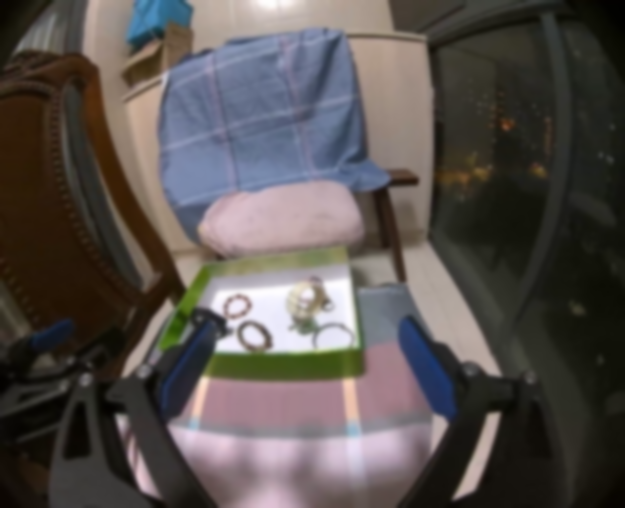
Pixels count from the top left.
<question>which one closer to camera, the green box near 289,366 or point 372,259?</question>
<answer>green box near 289,366</answer>
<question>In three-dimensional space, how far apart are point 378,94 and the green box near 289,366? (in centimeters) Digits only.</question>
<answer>106.8</answer>
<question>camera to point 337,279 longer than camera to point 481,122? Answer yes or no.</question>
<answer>No.</answer>
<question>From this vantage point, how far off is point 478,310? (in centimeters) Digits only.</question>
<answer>77.0</answer>
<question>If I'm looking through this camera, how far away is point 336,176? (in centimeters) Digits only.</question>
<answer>94.2</answer>
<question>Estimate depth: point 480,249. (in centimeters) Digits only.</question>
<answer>76.2</answer>
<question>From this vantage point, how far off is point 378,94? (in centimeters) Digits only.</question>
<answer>85.1</answer>
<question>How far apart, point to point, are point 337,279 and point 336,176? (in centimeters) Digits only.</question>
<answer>62.7</answer>
